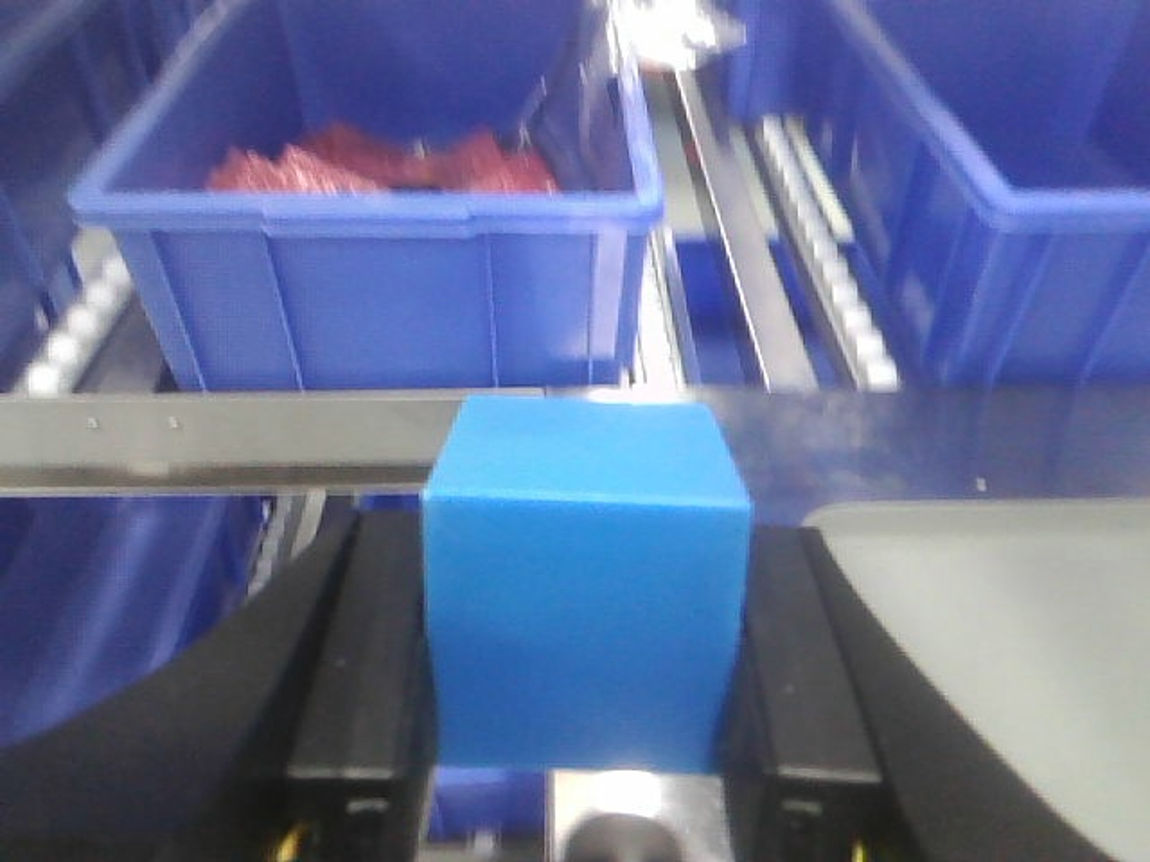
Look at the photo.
object width the blue block at (588,525) ... 3.5 centimetres
the blue block at (588,525) camera distance ... 9.3 centimetres
